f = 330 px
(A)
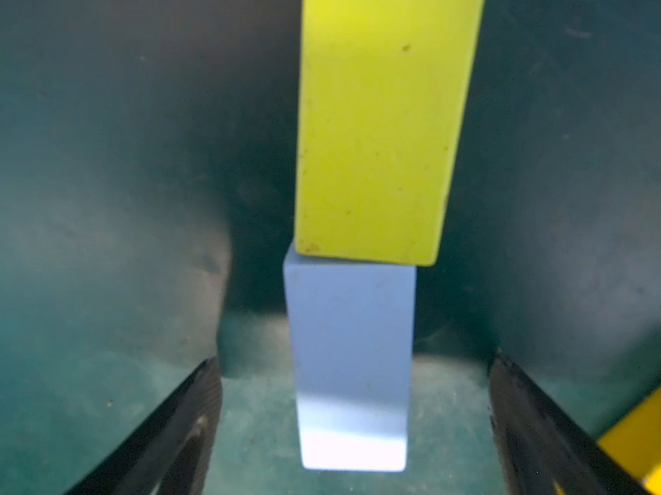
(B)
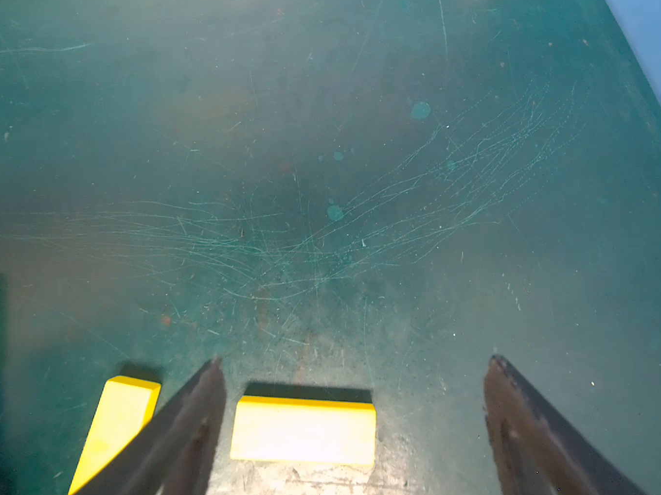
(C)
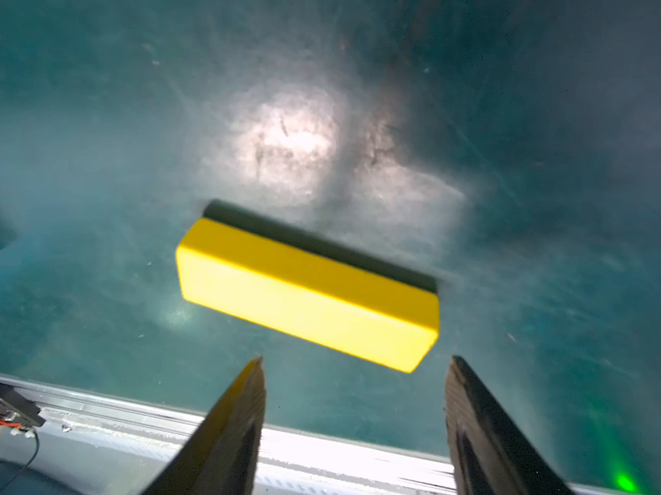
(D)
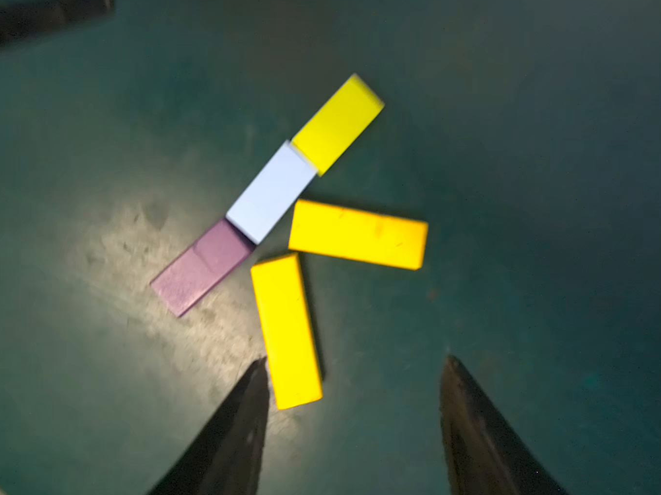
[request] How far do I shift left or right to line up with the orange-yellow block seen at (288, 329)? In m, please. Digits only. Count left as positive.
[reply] 0.039
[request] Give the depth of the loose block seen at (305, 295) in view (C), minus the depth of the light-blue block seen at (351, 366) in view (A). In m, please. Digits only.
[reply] 0.029
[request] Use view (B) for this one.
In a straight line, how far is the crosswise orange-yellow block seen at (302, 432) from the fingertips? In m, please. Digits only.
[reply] 0.151
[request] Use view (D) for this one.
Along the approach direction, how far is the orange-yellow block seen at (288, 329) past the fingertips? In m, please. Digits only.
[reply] 0.094
